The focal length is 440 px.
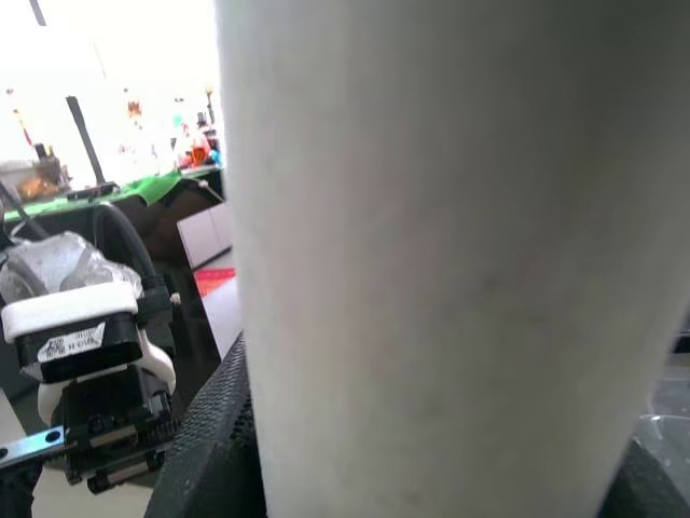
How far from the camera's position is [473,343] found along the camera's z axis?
4.9cm

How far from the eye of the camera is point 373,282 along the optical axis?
49 millimetres

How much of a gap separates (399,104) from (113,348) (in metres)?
0.17

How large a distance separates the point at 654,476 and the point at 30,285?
0.788 ft

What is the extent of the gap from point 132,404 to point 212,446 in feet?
0.53

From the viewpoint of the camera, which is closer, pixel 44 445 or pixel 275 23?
pixel 275 23

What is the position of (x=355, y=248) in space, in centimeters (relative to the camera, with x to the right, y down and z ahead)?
(0.1, -0.1, 4.8)

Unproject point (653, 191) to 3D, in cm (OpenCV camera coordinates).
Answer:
(3.1, -0.6, 4.4)

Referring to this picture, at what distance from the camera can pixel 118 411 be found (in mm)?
196

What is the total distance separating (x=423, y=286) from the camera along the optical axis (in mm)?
48

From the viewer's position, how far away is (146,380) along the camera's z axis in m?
0.21

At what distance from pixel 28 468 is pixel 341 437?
0.21 meters

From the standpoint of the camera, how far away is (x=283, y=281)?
0.05 m

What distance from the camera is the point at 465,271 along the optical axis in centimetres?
4.6

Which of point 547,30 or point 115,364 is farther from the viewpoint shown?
point 115,364

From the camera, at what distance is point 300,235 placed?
0.05 meters
